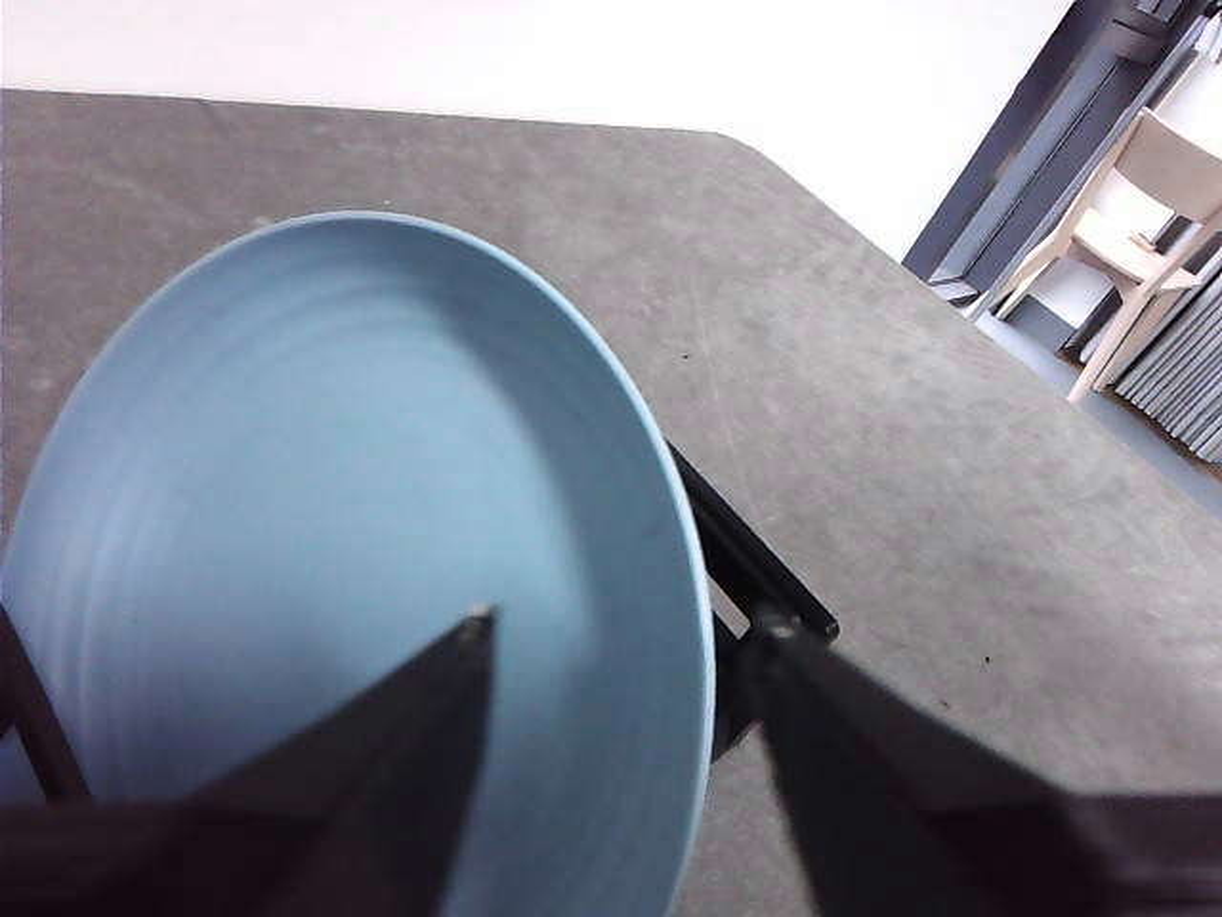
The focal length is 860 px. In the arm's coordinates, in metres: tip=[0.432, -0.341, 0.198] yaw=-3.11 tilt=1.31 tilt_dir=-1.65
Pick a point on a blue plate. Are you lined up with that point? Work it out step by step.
Blue plate: at (358, 434)
Going straight down, the gripper lands at: (502, 850)
Error right in the image ≈ -0.053 m
Error up in the image ≈ 0.078 m
Image right, in the arm's axes = (cos(yaw), sin(yaw)) = (cos(-3.11), sin(-3.11)) = (-1.000, -0.032)
Image up, in the arm's axes = (-sin(yaw), cos(yaw)) = (0.032, -1.000)
Move = error right × image right + error up × image up = -0.053 × (-1.000, -0.032) + 0.078 × (0.032, -1.000) = (0.055, -0.076) m
New position = tip + move = (0.432, -0.341) + (0.055, -0.076) = (0.487, -0.417) m
Length of the move = √(0.055² + (-0.076)²) = 0.094 m
Lined up (within 0.02 m)? 0.094 ≥ 0.02, so no
